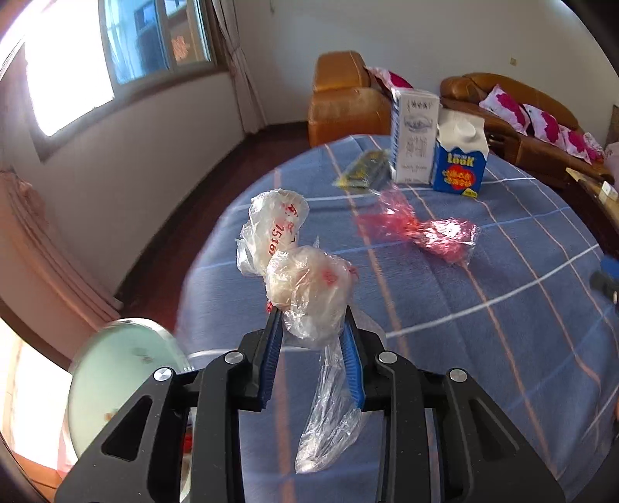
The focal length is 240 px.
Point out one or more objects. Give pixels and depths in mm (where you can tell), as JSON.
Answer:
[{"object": "crumpled clear plastic bag", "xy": [306, 294]}, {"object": "blue milk carton", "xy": [460, 163], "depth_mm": 250}, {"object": "pale green bin", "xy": [116, 372]}, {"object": "pink wrapper", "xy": [422, 228], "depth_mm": 209}]

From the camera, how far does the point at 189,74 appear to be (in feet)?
3.992

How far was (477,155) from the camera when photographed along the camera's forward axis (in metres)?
0.233

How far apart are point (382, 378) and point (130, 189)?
1408 mm

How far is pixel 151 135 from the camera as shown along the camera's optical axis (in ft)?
3.449

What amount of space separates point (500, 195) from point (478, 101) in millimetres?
2130

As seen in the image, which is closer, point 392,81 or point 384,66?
point 392,81

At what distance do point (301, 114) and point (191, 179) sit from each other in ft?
4.649

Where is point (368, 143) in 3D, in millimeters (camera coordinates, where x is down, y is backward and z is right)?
(-202, -392, 107)

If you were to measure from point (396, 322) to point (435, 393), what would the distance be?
0.381ft

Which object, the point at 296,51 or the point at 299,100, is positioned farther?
the point at 299,100

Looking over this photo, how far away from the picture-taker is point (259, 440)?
11.3cm

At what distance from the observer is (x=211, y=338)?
0.171m

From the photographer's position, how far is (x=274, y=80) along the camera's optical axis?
6.339ft

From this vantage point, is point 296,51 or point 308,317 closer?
point 308,317

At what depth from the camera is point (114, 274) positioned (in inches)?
35.79

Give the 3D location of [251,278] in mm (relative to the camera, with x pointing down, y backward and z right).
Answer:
(22, -211, -53)

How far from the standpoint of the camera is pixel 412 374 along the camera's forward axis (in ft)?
0.211
